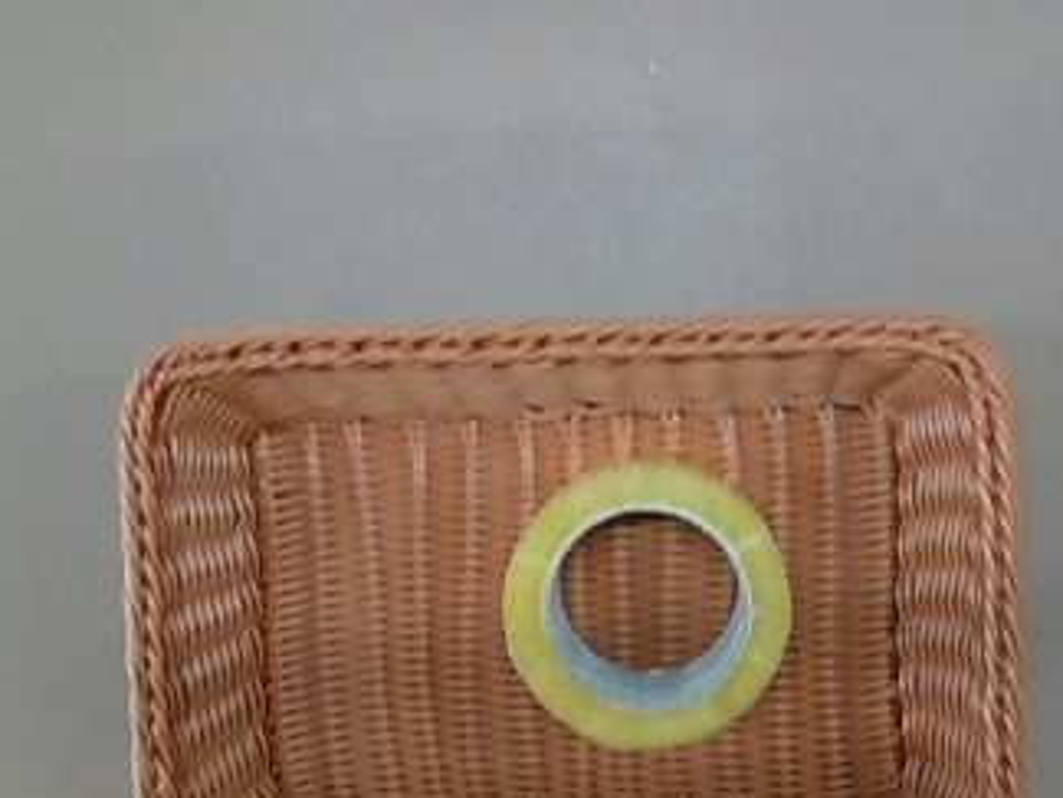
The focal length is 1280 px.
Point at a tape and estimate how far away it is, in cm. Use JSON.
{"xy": [631, 707], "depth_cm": 49.7}
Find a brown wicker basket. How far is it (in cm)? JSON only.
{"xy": [359, 786], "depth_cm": 55.0}
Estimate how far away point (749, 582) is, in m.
0.490
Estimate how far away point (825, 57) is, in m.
0.539
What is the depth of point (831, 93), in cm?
54.0
